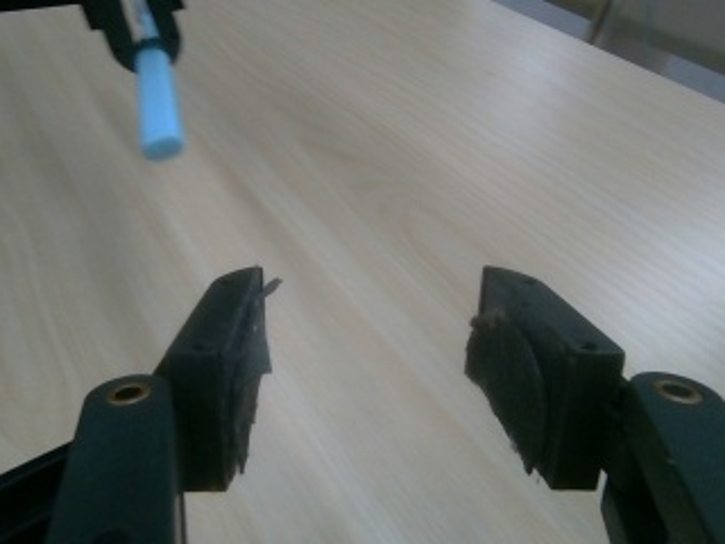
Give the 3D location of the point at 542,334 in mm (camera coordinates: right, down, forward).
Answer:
(28, 10, 78)

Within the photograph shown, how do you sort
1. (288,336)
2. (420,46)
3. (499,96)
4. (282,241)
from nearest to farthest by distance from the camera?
(288,336) < (282,241) < (499,96) < (420,46)

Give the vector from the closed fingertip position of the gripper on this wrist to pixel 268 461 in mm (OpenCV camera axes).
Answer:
(-33, 58, 54)

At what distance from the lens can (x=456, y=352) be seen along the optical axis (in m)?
0.21

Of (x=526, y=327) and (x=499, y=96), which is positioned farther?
(x=499, y=96)

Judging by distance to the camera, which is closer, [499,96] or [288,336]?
[288,336]

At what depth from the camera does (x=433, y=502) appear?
0.17 meters

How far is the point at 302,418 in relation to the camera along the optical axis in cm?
18.0

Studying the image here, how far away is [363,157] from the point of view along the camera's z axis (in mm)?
307

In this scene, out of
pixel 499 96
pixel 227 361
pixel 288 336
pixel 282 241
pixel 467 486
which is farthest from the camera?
pixel 499 96

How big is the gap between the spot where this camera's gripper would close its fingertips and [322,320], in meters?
0.10

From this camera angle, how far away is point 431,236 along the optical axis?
26.2cm

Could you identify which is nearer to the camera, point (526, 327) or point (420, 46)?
point (526, 327)

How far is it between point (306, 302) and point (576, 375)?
6.20 inches

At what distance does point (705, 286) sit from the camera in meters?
0.27

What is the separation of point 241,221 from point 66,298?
0.09 meters

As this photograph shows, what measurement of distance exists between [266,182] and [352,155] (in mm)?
61

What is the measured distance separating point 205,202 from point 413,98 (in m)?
0.19

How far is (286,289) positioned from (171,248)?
0.06m

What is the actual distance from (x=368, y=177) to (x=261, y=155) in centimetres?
6.6

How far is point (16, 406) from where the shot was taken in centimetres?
16.5

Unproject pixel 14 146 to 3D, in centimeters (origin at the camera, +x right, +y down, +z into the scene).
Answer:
(-19.9, -7.2, 26.7)

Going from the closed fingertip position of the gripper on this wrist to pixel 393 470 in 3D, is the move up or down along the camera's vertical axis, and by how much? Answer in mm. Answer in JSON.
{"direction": "down", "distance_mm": 62}

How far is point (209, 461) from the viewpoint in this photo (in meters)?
0.07

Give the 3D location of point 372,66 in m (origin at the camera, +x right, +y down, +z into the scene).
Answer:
(0.008, -0.167, 0.403)

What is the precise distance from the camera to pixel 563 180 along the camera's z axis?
320 mm

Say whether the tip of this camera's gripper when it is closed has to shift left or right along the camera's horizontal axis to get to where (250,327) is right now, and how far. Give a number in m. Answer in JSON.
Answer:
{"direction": "left", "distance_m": 0.019}
